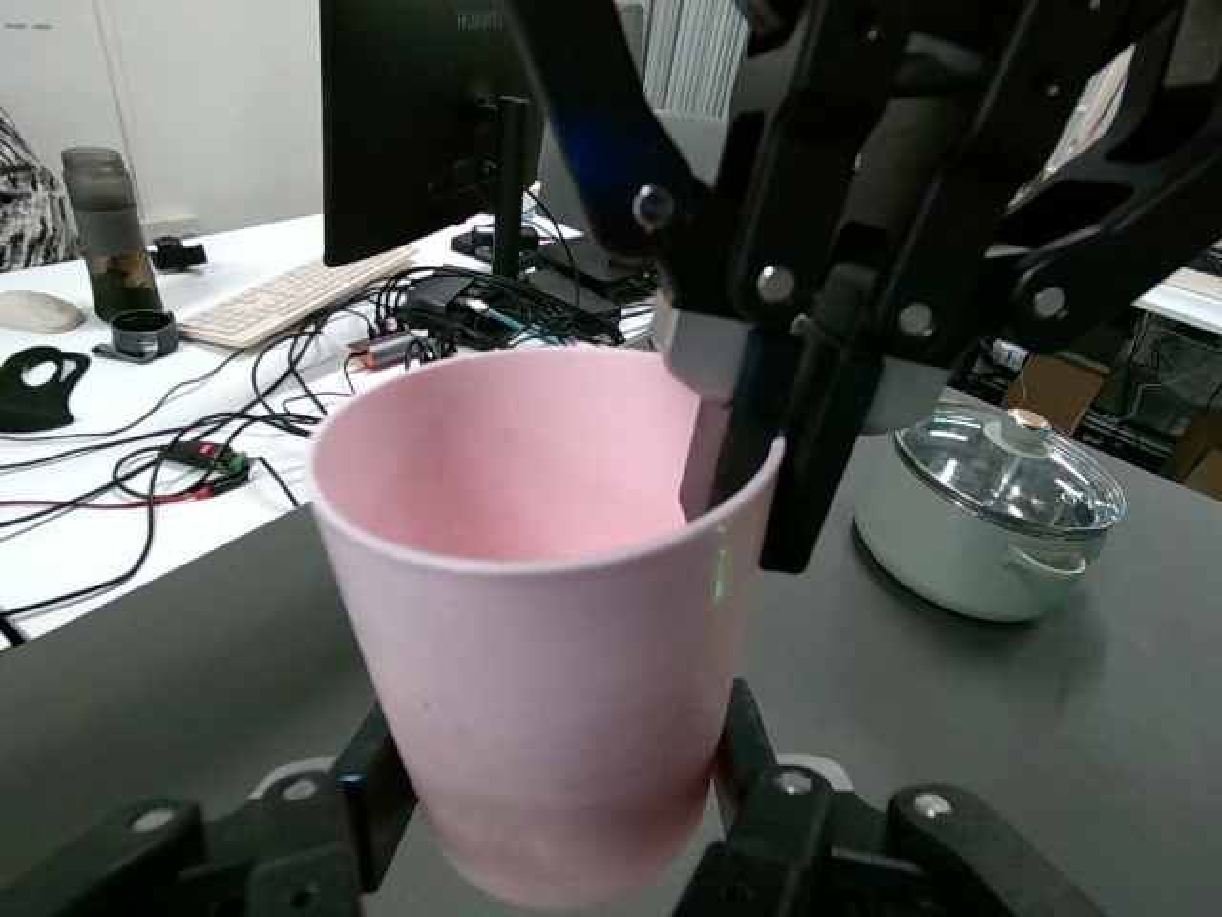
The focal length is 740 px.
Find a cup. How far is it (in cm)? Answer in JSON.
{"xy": [548, 625], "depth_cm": 8.8}
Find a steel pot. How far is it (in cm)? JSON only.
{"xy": [986, 511], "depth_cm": 69.4}
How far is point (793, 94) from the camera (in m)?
0.093
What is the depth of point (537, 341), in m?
1.076
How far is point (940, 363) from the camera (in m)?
0.112
